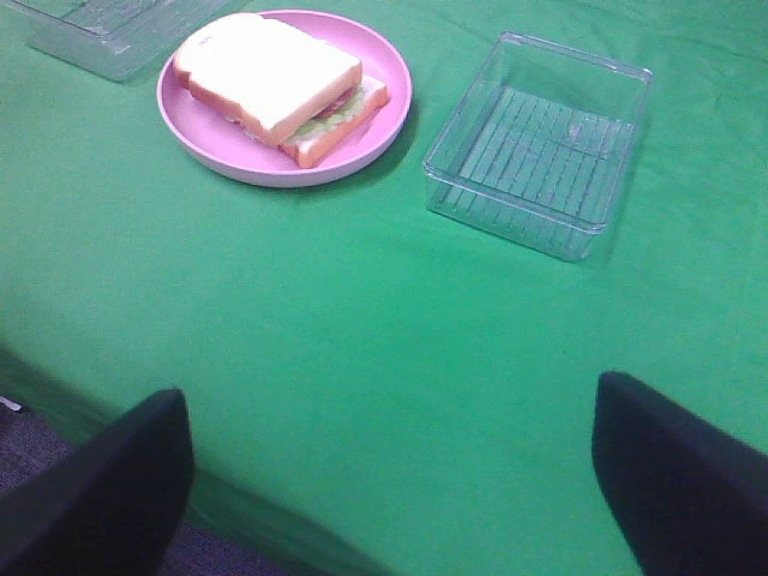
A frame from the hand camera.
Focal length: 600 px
You're trying to reach the plate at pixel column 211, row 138. Move left or right?
Answer:
left
Is the bread slice at pixel column 270, row 77 left or right of the gripper, and by how much?
Answer:
About 83 mm to the left.
Ignoring left-right and up-down, how far ahead of the fingers along the gripper's pointing direction is the plate?
Answer:
I'd say 390 mm.
